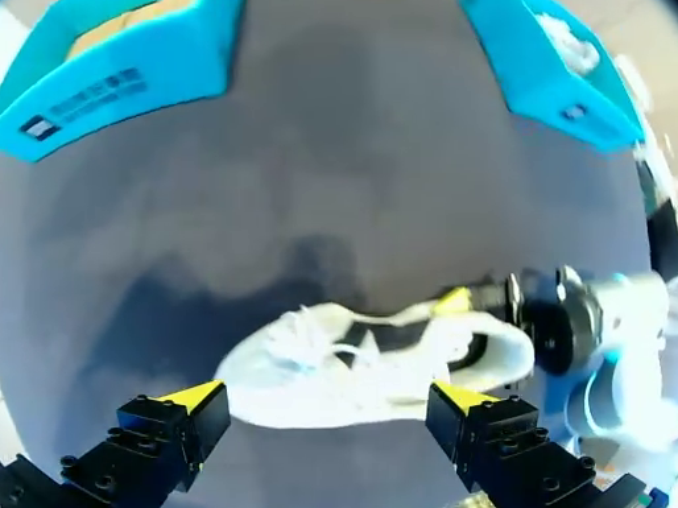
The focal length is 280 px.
Does the point at (181, 176) or the shoe at (346, 379) sit farther from the camera? Answer in a sentence. -> The more distant is the point at (181, 176).
In this image, which is closer: the point at (455, 434) or the point at (497, 326)? Tell me briefly. -> The point at (455, 434), I think.
At what distance from the camera does the point at (420, 48) appear, in inches? Tell me briefly. -> About 12.6 inches.
Who's farther from the camera here, the point at (110, 420) or the point at (169, 428)? Tell me briefly. -> The point at (110, 420), I'd say.
The shoe at (346, 379) from the point at (420, 48), distance, in inches? Tell me briefly. -> Somewhere around 17.2 inches.
